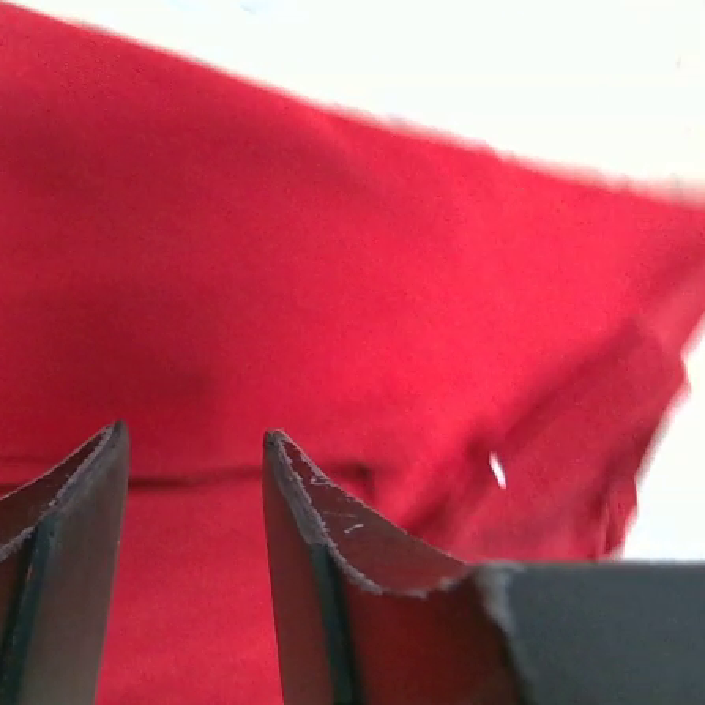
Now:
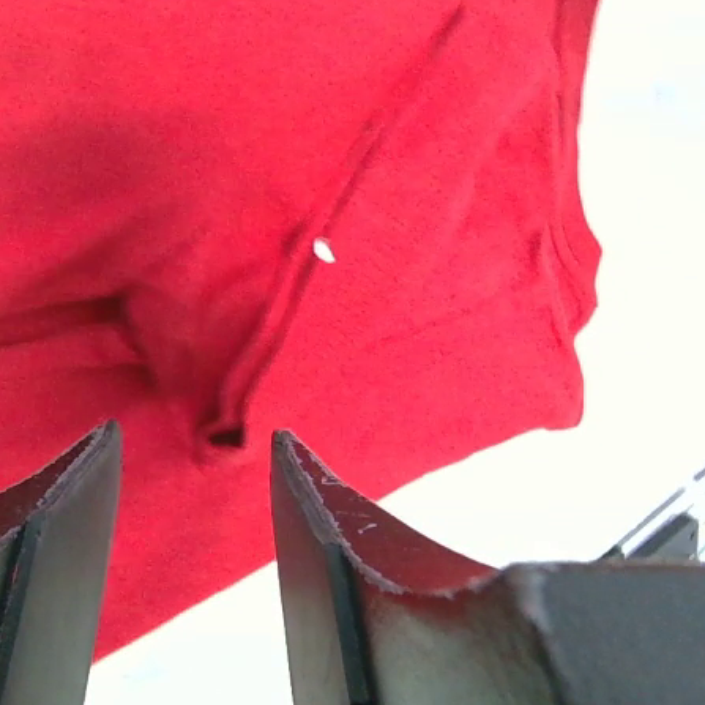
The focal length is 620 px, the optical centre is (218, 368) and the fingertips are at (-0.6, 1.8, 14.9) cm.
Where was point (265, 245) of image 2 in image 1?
[457, 448]
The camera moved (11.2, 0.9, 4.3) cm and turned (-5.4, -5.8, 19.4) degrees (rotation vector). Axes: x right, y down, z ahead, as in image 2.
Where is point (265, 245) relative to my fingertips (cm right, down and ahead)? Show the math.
Match in image 1: (457, 448)
Lens distortion: small
Corrected for the turn = (457, 448) rotated by (5.4, 5.8, -19.4) degrees = (535, 294)
Parallax in x = 535 - 265 = 270 px
Pixels from centre = 535 - 218 = 317 px
Depth = (focal length * move right - pixels from centre * move ahead) / parallax = (620 * 11.2 - 317 * 4.3) / 270 = (6944 - 1363.1) / 270 = 5580.9 / 270 = 20.7 cm
Right of the camera = (x - centre x) * depth / focal length = (265 - 218) * 20.7 / 620 = 1.6 cm
Down from the camera = (y - centre y) * depth / focal length = (245 - 368) * 20.7 / 620 = -4.1 cm
Offset = (right, down, depth) - fingertips = (1.6, -4.1, 20.7) - (-0.6, 1.8, 14.9) = (2.2, -5.9, 5.8) cm
Between the fingers? no
